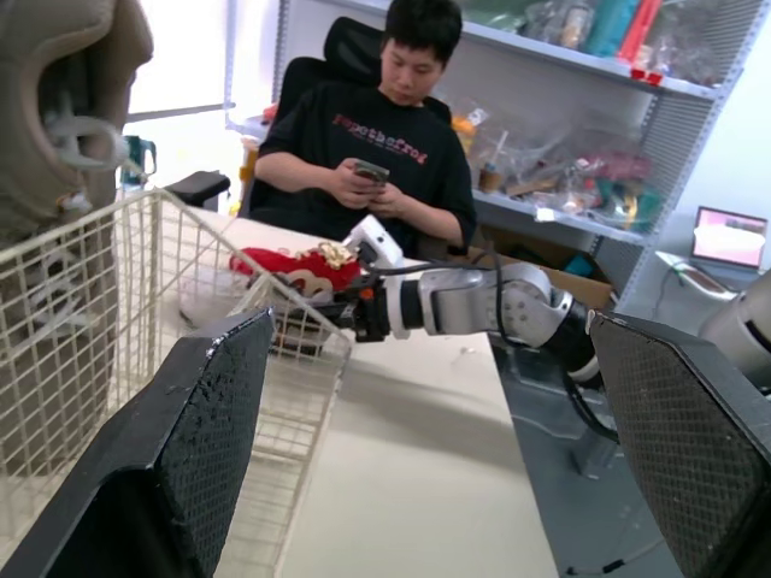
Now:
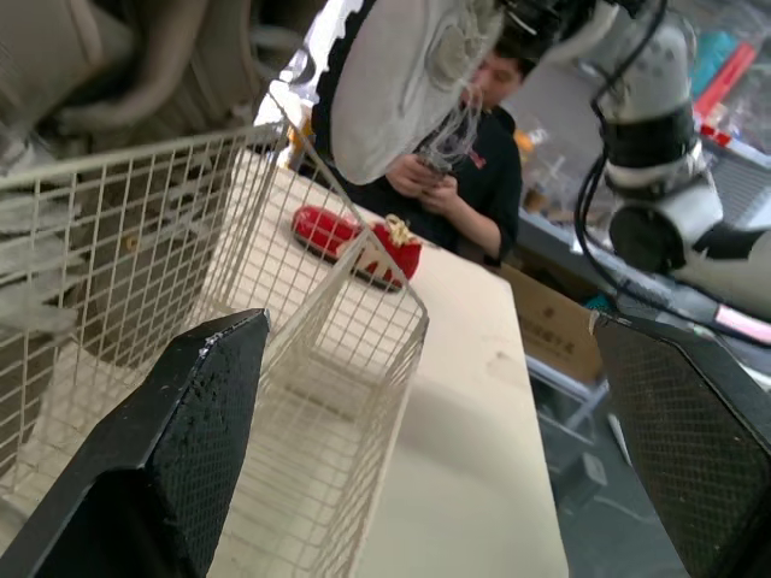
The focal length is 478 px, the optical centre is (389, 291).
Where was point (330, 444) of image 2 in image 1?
[286, 493]
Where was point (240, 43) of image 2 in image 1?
[38, 147]
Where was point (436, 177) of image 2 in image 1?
[378, 184]
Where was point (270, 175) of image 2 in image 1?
[153, 246]
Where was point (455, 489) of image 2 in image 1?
[425, 506]
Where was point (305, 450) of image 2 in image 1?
[259, 507]
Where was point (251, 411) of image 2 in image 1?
on the gripper
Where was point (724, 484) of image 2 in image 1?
on the gripper
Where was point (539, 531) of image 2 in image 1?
[517, 528]
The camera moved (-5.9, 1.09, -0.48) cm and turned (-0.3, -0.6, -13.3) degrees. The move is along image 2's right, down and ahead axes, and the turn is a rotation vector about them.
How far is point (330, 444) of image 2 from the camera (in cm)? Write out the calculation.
Same point in image 1: (286, 493)
Lens distortion: small
Without the rotation = (286, 493) rotated by (0.3, 0.6, 13.3) degrees = (248, 461)
Parallax in x = 248 − 330 = -82 px
Pixels from centre = 248 − 389 = -141 px
Depth = (focal length × move right − pixels from centre × move ahead) / parallax = (478 × (-5.9) − (-141) × (-0.48)) / (-82) = (-2820.2 − 67.68) / (-82) = -2887.88 / (-82) = 35.2 cm
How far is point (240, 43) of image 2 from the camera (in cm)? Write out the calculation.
Same point in image 1: (38, 147)
Lens distortion: small
Without the rotation = (38, 147) rotated by (0.3, 0.6, 13.3) degrees = (87, 69)
Parallax in x = 87 − 240 = -153 px
Pixels from centre = 87 − 389 = -302 px
Depth = (focal length × move right − pixels from centre × move ahead) / parallax = (478 × (-5.9) − (-302) × (-0.48)) / (-153) = (-2820.2 − 144.96) / (-153) = -2965.16 / (-153) = 19.4 cm
